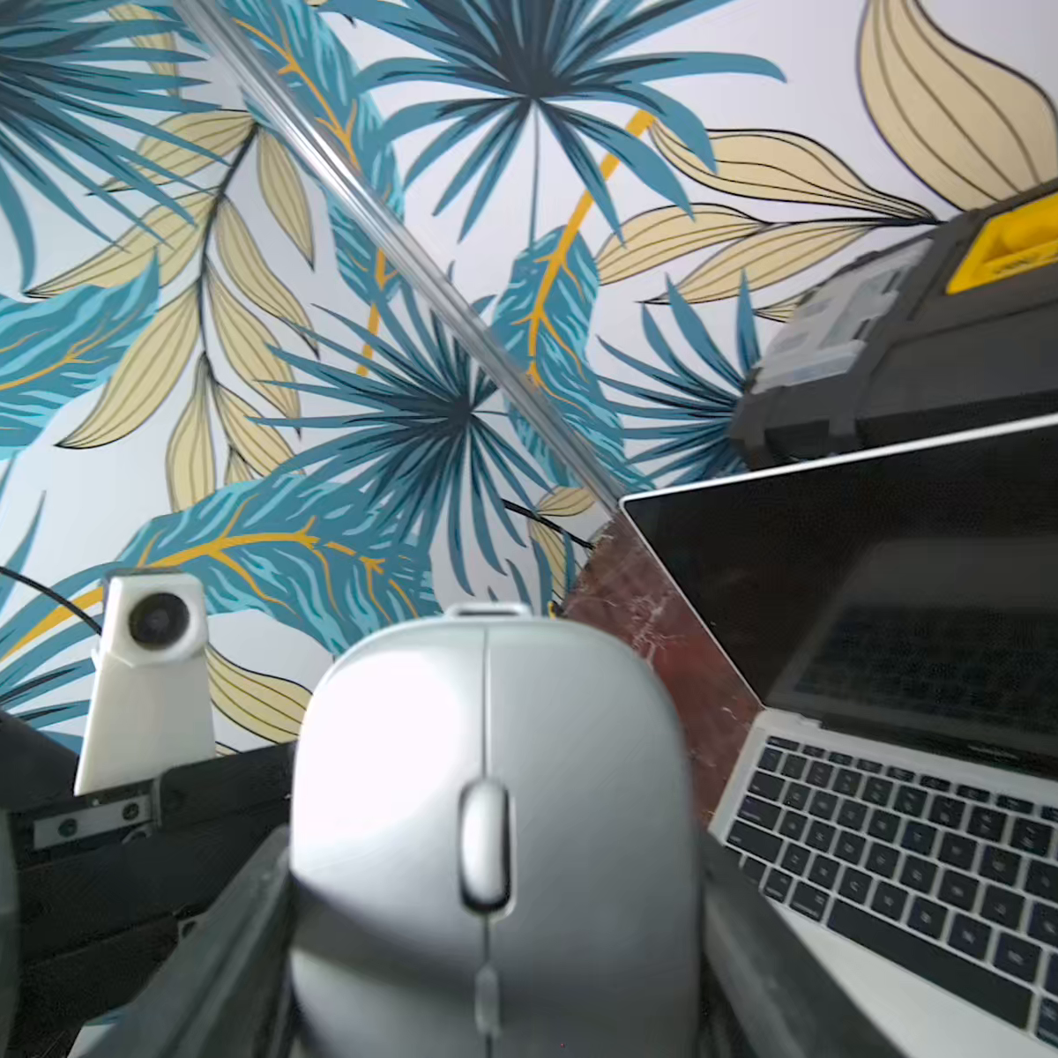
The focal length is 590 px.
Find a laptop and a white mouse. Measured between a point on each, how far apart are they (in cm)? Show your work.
Laptop: pixel (1030, 622), depth ≈ 26.7 cm
White mouse: pixel (495, 828), depth ≈ 7.3 cm
Gap across the image ≈ 24.3 cm
Depth gap = 26.7 - 7.3 = 19.4 cm
Total distance = sqrt(gap across the image^2 + depth gap^2) = sqrt(24.3^2 + 19.4^2) = 31.1 cm
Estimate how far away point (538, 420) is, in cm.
91.0
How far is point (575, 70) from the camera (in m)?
0.55
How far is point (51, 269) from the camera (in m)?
0.64
